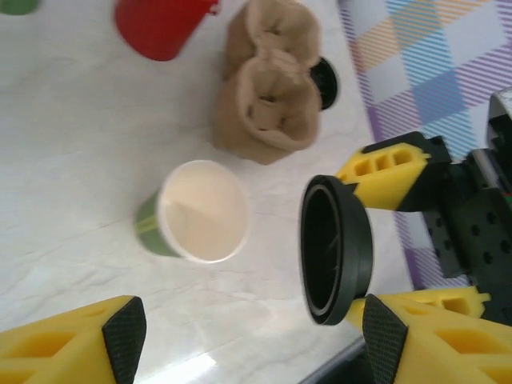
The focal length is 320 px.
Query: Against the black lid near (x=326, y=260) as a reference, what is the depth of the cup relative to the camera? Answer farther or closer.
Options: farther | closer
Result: farther
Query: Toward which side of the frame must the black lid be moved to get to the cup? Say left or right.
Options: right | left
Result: left
